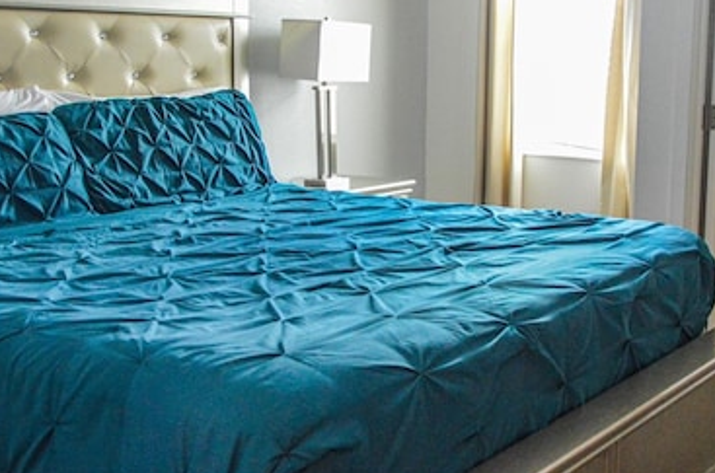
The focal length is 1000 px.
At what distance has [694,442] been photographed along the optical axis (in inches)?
99.9

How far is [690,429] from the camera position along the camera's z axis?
2501 millimetres

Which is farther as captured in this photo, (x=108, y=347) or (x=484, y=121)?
(x=484, y=121)

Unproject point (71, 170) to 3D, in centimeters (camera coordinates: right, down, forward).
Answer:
(-87, -20, 304)

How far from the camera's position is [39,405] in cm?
174

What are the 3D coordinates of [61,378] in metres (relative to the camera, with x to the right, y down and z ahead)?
(-0.50, 0.24, 1.72)

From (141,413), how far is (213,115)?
2119 mm

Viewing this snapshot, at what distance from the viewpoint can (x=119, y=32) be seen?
3549 mm

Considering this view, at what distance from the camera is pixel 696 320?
2.72 m

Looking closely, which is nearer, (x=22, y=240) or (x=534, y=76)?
(x=22, y=240)

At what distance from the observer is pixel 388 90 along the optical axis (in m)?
4.99

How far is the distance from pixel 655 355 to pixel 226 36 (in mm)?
2223

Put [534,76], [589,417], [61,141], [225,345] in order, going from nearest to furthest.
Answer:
1. [225,345]
2. [589,417]
3. [61,141]
4. [534,76]

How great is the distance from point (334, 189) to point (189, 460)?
260 centimetres

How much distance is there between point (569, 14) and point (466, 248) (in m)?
2.53

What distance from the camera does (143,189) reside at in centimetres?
322

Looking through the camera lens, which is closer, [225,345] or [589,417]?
[225,345]

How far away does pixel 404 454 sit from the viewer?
164 centimetres

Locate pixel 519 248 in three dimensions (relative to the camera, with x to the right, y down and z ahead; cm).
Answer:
(42, 3, 263)

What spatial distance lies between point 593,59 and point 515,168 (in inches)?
25.7

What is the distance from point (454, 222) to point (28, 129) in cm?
129

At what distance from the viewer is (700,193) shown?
156 inches

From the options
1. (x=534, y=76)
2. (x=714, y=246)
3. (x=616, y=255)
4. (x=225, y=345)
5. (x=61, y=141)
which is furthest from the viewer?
(x=534, y=76)
